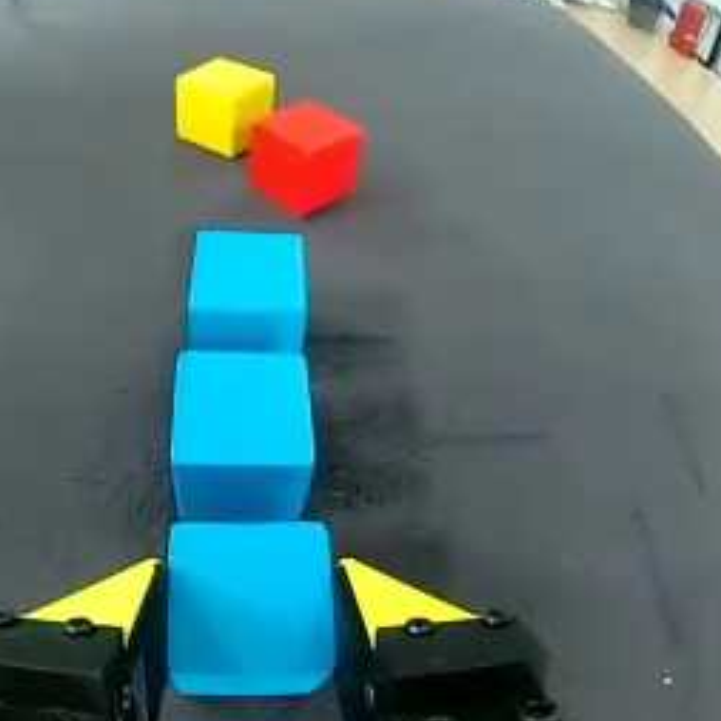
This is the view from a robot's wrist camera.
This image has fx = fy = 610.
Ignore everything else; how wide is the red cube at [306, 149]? 4.1 centimetres
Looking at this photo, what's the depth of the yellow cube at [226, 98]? 22.7 centimetres
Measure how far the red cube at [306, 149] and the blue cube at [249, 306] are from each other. 8.3 centimetres
